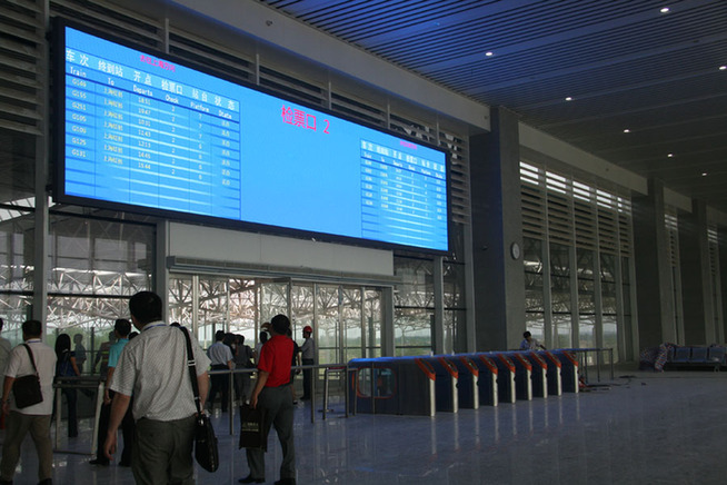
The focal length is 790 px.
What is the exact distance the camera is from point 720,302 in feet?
125

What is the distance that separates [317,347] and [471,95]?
6.95 meters

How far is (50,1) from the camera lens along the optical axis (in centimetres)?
1019

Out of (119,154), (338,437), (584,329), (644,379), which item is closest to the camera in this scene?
(338,437)

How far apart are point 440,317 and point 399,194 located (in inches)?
146

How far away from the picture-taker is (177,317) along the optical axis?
1193 centimetres

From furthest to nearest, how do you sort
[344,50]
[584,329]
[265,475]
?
[584,329], [344,50], [265,475]

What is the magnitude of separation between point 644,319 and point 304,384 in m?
17.4

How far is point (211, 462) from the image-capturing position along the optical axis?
398 cm

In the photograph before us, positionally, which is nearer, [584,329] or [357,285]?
[357,285]

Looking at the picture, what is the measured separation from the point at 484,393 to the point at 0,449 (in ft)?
23.6

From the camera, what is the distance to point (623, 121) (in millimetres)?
20438

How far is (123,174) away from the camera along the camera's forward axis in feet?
33.9

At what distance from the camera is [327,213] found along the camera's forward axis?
13.7 meters

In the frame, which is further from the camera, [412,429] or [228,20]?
[228,20]

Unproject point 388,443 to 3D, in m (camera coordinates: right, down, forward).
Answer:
(0.26, 2.10, 8.24)

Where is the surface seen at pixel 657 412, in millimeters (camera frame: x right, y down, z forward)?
(3973, 2291, 10633)

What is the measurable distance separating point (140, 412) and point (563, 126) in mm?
18354

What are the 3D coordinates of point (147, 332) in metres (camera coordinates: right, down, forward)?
(-1.09, 0.45, 3.98)

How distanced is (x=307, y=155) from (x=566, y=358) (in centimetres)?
624

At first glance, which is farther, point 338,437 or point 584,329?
point 584,329

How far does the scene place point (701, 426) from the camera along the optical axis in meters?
8.96

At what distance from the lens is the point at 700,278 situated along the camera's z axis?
109 ft
